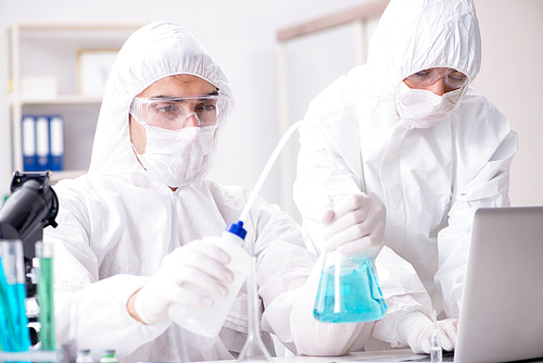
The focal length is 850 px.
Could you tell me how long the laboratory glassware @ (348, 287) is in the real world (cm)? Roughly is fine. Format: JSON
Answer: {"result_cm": 18}
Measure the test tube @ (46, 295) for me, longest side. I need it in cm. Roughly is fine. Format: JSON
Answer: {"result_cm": 13}
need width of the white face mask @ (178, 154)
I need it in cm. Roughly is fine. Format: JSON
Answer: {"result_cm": 15}
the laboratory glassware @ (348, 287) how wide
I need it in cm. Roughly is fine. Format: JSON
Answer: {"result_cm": 8}
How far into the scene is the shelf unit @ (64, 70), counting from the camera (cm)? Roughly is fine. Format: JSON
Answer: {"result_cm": 355}
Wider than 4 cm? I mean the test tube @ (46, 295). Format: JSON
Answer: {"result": false}
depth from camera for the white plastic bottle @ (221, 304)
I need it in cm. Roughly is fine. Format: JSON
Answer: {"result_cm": 111}
